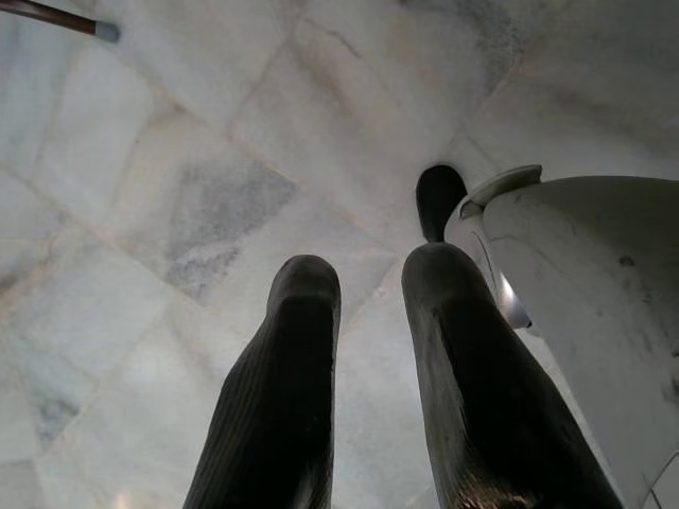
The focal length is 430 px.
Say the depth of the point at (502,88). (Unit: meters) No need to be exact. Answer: 0.58 meters
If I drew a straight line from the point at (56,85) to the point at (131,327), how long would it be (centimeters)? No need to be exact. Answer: 40 centimeters
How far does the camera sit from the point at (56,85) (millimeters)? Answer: 670 millimeters
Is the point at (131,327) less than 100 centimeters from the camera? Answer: yep
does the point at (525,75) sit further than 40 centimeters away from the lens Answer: yep
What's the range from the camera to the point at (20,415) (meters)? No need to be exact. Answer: 0.78 meters
